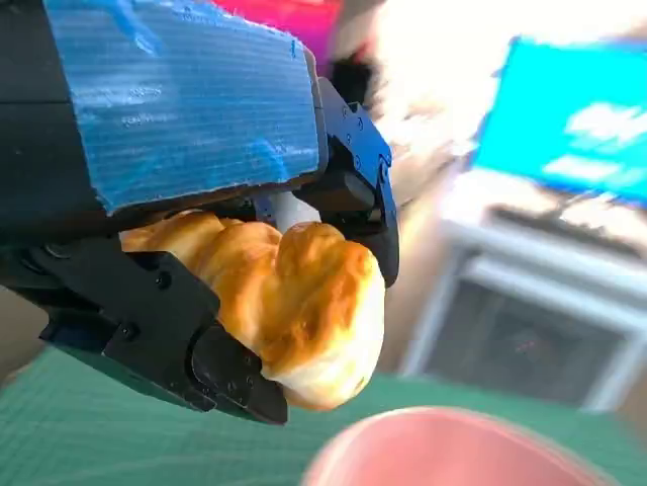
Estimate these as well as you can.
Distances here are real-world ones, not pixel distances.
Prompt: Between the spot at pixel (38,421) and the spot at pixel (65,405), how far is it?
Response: Approx. 19 millimeters.

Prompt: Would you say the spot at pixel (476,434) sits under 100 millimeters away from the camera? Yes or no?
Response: No.

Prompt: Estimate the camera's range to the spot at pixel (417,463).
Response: Approx. 232 millimeters.

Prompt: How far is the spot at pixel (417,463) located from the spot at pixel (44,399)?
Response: Approx. 272 millimeters.

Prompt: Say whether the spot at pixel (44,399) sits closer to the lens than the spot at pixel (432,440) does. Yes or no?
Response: No.

